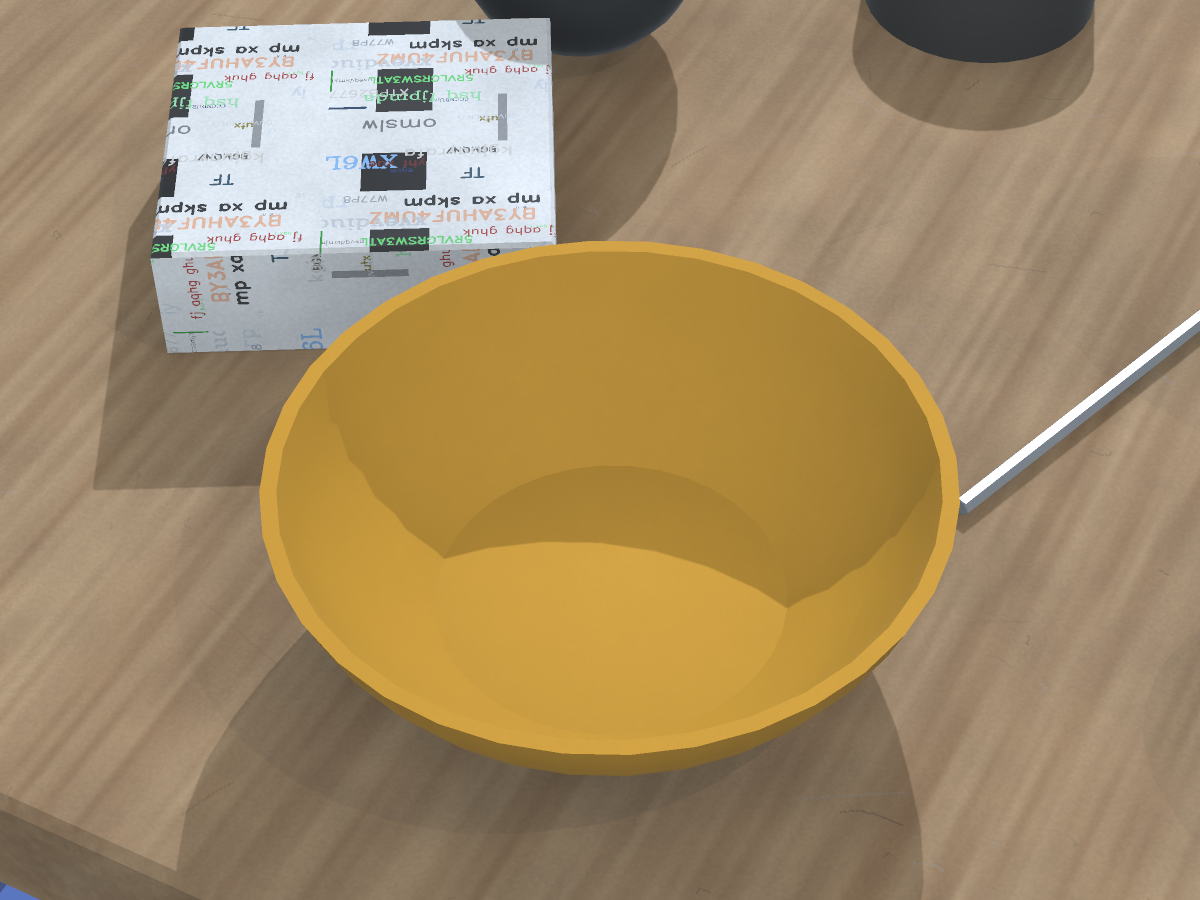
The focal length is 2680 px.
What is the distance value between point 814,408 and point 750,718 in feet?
0.294

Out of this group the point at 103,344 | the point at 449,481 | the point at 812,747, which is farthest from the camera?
the point at 103,344

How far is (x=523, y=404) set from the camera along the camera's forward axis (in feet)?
1.704

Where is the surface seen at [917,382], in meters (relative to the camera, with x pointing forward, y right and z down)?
(0.489, 0.058, -0.012)

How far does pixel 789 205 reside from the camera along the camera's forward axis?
0.578 meters

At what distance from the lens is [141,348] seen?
550 mm

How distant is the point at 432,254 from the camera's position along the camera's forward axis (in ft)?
1.739

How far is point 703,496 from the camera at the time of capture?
0.514 meters

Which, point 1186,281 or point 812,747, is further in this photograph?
point 1186,281

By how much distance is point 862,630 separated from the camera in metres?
0.472

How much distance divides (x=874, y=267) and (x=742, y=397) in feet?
0.208

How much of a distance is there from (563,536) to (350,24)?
138 mm

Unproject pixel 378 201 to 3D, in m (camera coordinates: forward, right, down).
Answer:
(0.538, -0.044, -0.050)

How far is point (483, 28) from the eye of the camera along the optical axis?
1.892ft

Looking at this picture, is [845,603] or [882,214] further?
[882,214]

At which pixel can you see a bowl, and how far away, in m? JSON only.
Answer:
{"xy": [609, 505], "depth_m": 0.513}

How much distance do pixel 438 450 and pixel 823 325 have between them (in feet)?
0.252

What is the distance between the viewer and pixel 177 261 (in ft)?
1.737
